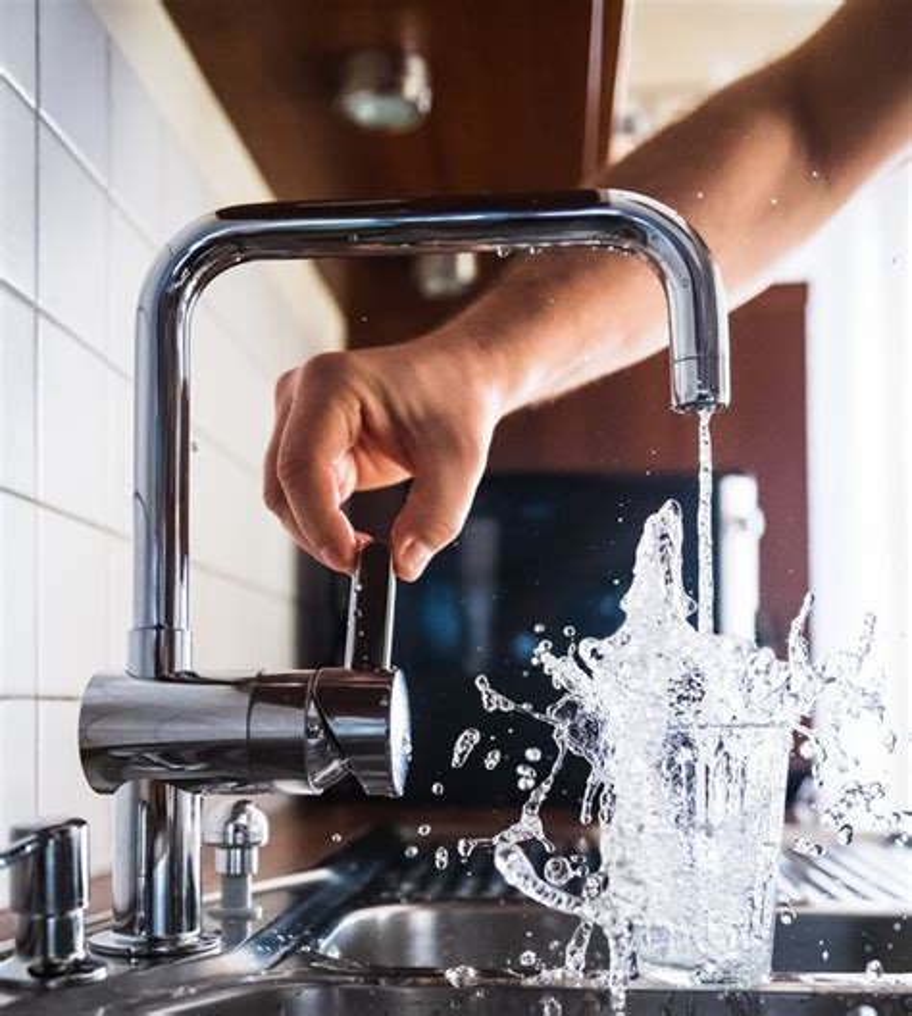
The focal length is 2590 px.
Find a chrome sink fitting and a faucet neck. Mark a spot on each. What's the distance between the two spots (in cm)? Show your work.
Chrome sink fitting: at (301, 711), depth ≈ 106.4 cm
Faucet neck: at (366, 237), depth ≈ 113.0 cm
Gap in the image plane ≈ 20.3 cm
Depth gap = 113.0 − 106.4 = 6.6 cm
Straight-line distance = √(gap in the image plane² + depth gap²) = √(20.3² + 6.6²) = 21.3 cm
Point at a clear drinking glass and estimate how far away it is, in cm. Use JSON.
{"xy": [712, 855], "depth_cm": 112.9}
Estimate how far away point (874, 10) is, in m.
1.599
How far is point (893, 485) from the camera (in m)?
1.664
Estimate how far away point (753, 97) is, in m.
1.570
